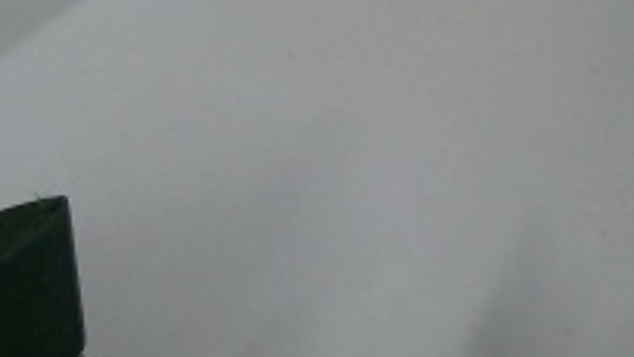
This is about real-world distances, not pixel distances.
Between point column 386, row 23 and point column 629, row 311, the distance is 0.109 m.
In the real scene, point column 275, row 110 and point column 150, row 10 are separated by 0.051 m, point to point.
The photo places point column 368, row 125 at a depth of 0.181 m.
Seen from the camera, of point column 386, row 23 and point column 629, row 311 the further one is point column 386, row 23.
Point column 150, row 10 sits 0.198 m from the camera.
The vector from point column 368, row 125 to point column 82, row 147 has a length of 0.072 m.
